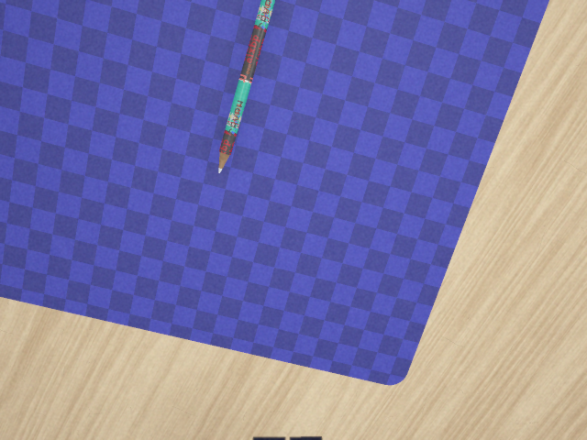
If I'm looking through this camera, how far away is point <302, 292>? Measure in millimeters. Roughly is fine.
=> 349 mm
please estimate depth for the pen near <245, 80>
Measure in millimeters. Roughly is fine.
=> 299 mm
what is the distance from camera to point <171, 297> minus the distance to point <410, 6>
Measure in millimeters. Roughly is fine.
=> 50 mm
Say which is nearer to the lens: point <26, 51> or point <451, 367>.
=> point <26, 51>
